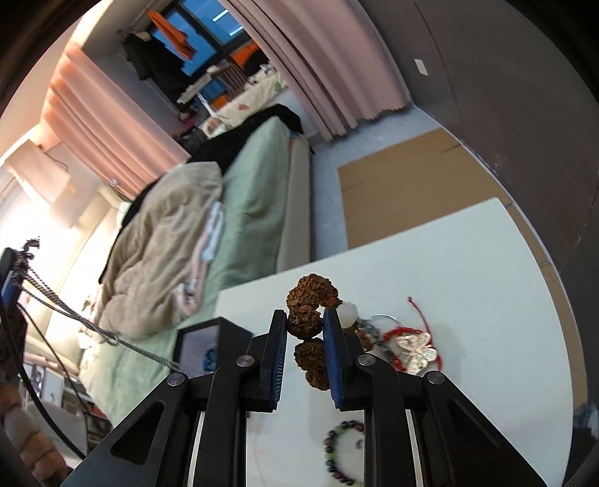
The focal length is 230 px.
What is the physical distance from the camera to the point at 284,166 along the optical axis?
90.1 centimetres

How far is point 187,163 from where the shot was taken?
106.7 cm

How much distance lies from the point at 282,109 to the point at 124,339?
1.30 meters

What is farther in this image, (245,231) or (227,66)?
(227,66)

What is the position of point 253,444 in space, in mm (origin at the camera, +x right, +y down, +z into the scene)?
(-56, 211, 194)

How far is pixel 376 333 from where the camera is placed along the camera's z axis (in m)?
0.19

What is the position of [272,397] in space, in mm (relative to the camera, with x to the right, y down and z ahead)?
(-9, 43, 61)

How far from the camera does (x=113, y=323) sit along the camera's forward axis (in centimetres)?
57.0

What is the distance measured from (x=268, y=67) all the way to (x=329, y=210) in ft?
3.65

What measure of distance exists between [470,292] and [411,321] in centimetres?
6.3

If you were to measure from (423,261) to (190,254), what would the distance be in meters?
0.49

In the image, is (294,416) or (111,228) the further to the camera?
(111,228)

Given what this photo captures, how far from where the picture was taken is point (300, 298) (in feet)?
0.44

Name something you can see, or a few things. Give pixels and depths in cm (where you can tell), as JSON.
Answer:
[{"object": "brown rough-bead bracelet", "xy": [309, 300]}, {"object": "silver butterfly", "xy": [414, 350], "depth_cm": 17.3}, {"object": "black jewelry box", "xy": [202, 348]}, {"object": "table", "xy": [468, 262], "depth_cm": 18.3}, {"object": "green-and-dark bead bracelet", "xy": [341, 453]}]

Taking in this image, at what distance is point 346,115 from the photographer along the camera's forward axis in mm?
1290

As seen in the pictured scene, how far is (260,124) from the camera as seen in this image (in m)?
1.05

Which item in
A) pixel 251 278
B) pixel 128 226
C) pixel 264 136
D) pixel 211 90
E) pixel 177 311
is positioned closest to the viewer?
pixel 177 311

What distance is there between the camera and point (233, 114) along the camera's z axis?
139.6 centimetres
